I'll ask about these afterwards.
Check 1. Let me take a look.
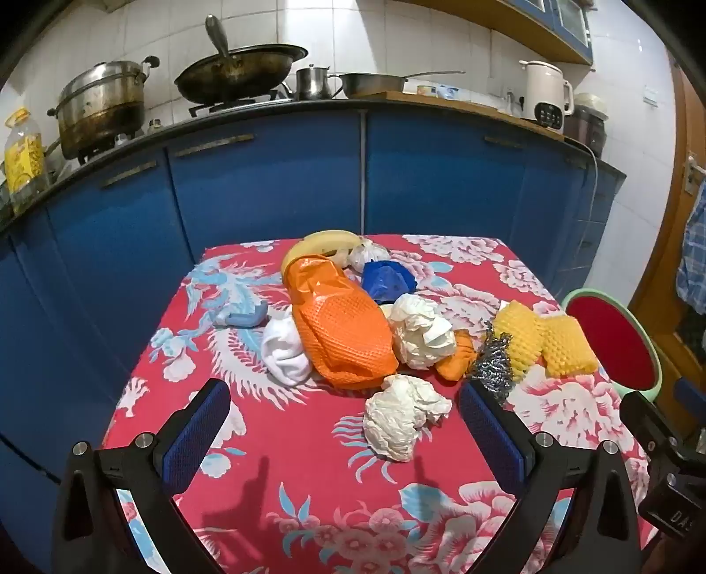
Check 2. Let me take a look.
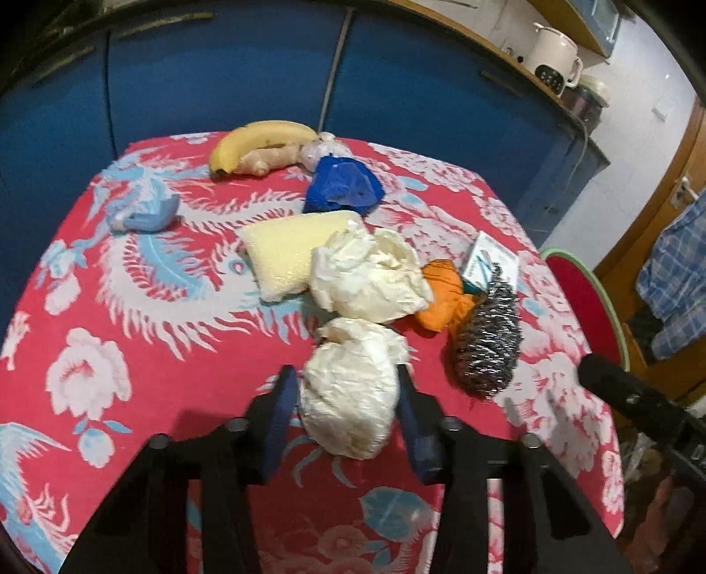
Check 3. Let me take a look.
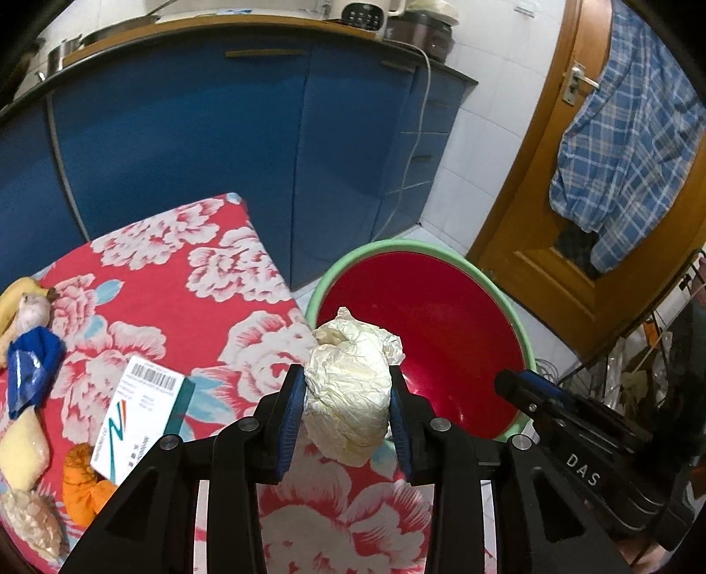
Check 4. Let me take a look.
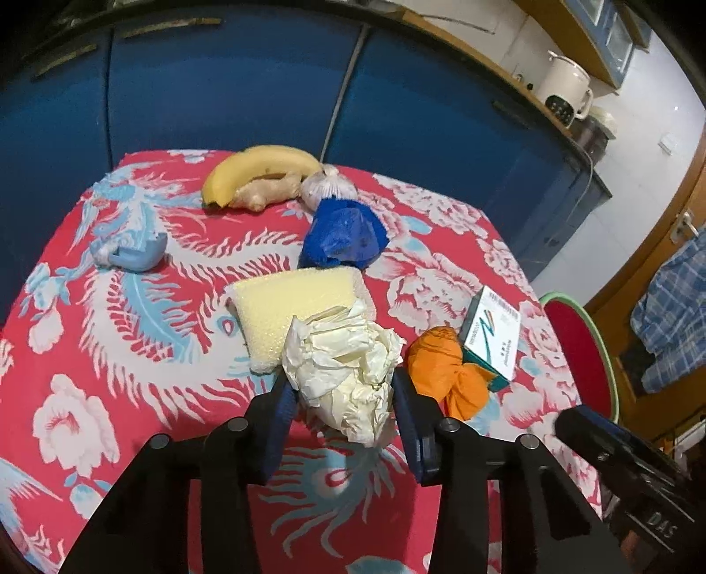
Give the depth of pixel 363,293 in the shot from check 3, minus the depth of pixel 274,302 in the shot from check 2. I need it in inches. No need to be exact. 7 inches
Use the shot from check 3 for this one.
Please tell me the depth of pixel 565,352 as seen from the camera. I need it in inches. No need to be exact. 37 inches
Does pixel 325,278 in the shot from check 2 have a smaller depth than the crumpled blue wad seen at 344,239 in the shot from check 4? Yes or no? yes
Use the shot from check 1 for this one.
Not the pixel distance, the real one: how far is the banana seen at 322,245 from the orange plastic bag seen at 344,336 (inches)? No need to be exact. 9 inches
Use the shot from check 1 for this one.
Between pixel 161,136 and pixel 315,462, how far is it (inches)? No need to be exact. 22 inches
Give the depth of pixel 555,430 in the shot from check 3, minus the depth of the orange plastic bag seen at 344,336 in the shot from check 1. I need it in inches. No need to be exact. -4 inches
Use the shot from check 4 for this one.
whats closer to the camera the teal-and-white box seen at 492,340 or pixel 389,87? the teal-and-white box seen at 492,340
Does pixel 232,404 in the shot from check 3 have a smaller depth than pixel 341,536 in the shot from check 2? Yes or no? no
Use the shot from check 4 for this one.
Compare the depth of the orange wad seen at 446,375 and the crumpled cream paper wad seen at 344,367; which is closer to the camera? the crumpled cream paper wad
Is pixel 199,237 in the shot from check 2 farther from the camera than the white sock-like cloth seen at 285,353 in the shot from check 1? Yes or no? no
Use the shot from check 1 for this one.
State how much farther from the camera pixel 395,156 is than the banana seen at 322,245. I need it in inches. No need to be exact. 4 inches
